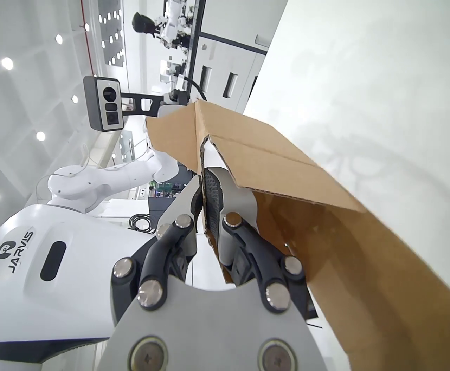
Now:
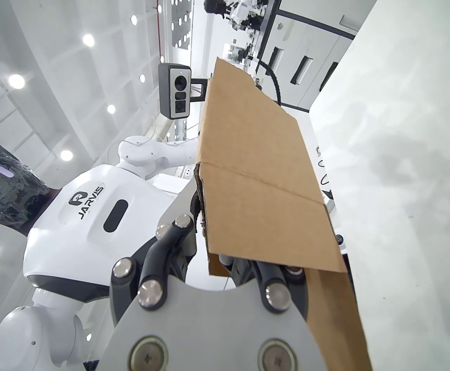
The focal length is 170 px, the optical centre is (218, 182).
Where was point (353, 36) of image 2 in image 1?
[266, 51]
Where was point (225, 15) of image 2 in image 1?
[155, 34]
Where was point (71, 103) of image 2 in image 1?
out of view
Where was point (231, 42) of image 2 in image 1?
[167, 59]
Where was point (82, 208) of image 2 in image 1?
[12, 260]
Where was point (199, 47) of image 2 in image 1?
[135, 65]
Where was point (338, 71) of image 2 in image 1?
[257, 85]
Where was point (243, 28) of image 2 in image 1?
[175, 47]
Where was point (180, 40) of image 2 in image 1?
[114, 57]
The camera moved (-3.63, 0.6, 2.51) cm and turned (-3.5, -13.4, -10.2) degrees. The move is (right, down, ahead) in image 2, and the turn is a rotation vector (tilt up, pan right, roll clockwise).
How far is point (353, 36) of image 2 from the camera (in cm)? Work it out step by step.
Same point in image 1: (266, 51)
Lens distortion: too large to triangulate
Depth by eye: about 55.6 cm
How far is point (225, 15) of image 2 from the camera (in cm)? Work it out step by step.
Same point in image 1: (155, 34)
Lens distortion: too large to triangulate
Depth by eye: about 160.1 cm
